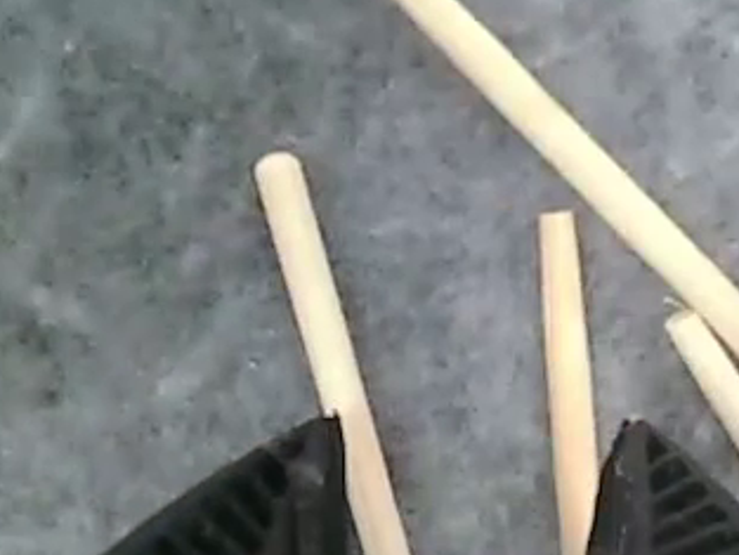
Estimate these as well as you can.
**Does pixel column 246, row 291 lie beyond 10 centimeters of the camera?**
yep

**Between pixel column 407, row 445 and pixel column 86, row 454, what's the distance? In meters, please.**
Taking depth into account, pixel column 407, row 445 and pixel column 86, row 454 are 0.042 meters apart.

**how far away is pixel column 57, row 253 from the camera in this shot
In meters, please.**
Pixel column 57, row 253 has a depth from the camera of 0.138 meters.

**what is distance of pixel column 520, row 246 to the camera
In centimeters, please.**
The z-distance from the camera to pixel column 520, row 246 is 14.4 centimeters.

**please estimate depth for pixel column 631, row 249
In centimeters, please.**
Pixel column 631, row 249 is at a depth of 14.6 centimeters.

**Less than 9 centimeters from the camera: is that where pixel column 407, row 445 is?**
nope

